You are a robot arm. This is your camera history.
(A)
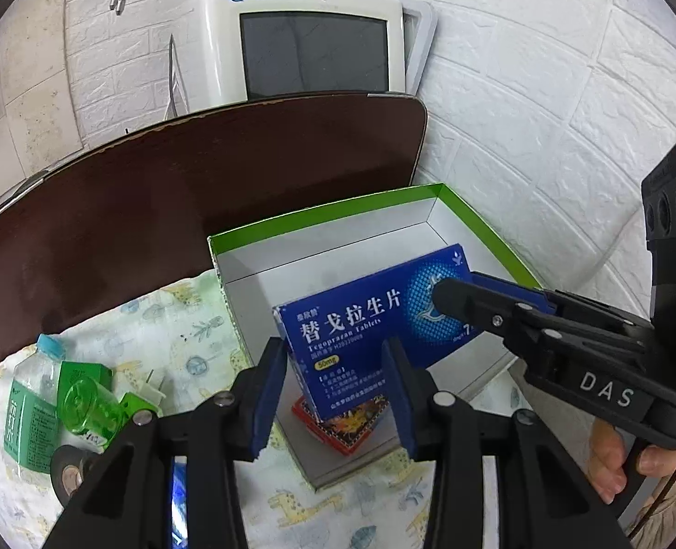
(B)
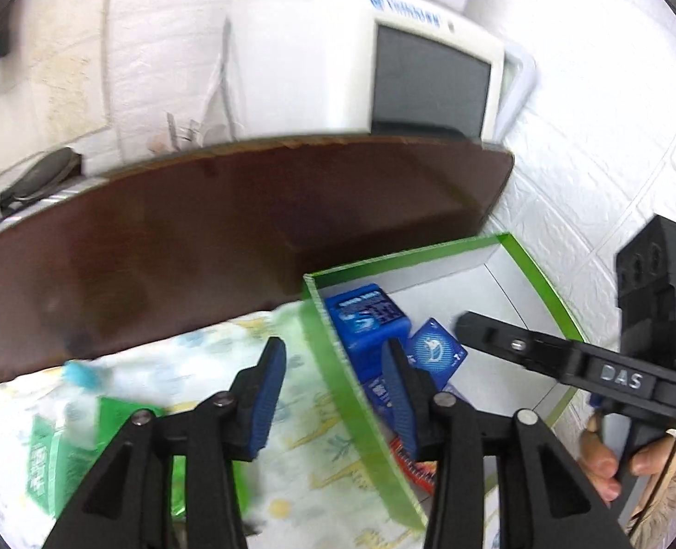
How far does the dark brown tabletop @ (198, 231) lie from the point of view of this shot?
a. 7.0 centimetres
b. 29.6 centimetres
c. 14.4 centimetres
c.
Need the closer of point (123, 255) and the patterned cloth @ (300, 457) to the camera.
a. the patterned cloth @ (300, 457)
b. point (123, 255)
b.
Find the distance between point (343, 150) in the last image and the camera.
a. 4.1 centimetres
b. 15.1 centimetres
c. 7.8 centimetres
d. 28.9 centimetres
b.
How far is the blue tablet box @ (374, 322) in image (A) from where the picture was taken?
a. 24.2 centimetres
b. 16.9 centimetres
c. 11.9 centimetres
c.
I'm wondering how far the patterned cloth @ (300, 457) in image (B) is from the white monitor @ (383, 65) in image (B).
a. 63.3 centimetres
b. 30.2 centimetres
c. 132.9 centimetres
b.
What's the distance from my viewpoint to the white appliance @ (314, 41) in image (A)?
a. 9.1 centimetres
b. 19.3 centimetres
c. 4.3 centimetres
b.
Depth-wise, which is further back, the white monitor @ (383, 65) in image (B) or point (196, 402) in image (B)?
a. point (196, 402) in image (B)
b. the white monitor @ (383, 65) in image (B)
a.
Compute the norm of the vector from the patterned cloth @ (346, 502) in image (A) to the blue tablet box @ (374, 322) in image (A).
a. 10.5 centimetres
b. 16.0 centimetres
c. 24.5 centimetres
b.
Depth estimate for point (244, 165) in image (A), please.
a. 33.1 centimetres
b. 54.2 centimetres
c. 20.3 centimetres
c.
